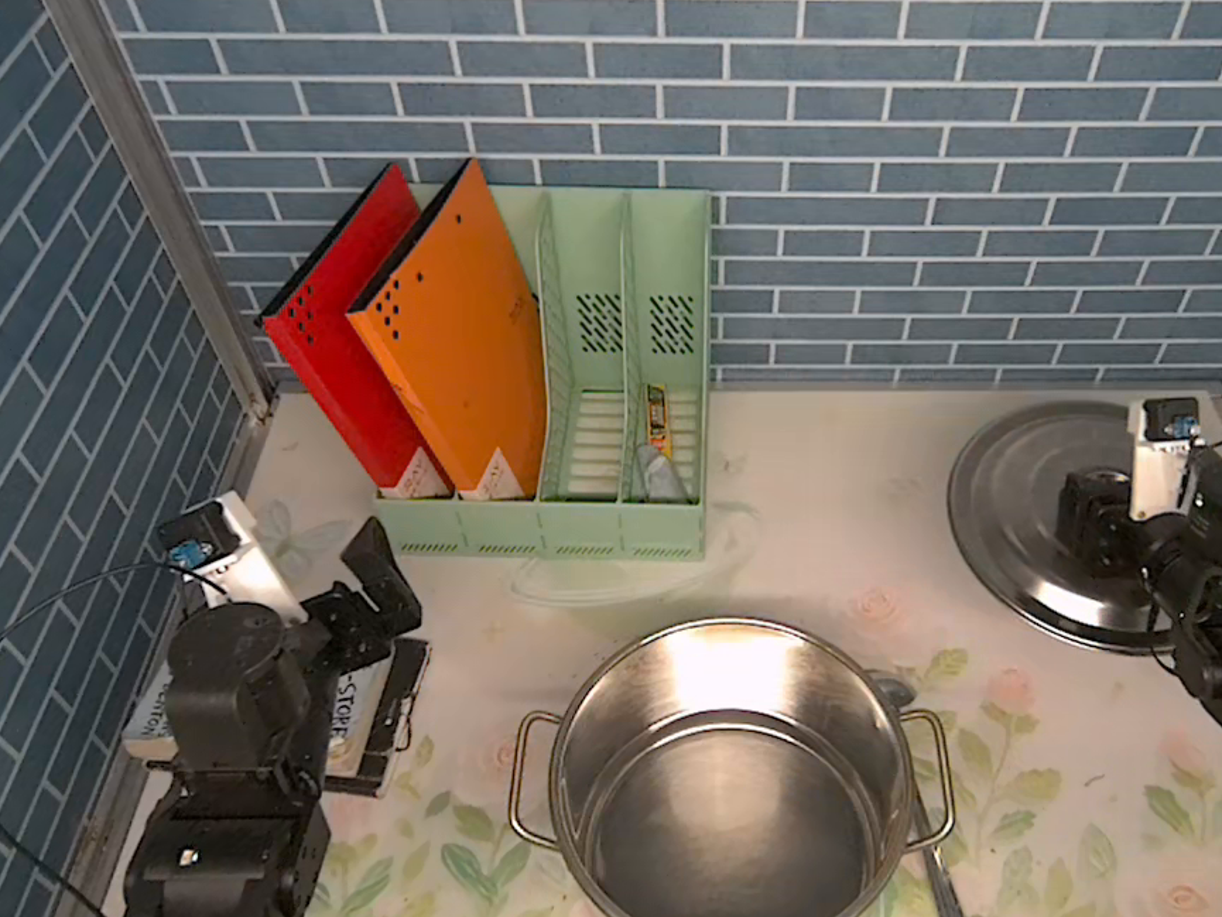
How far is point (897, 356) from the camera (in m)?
1.24
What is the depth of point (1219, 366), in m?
1.25
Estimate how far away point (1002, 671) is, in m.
1.00
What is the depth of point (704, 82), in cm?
96.9
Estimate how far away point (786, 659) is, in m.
0.76
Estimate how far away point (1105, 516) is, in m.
0.79
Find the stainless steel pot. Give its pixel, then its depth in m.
(731, 797), 0.926 m
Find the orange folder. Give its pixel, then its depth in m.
(447, 327), 0.917 m
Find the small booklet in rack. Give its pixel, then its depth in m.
(663, 481), 1.119 m
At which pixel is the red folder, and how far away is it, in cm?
(311, 325), 88.7 cm
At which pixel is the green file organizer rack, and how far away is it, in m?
(605, 271), 1.066 m
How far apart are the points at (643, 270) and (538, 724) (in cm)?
50.9
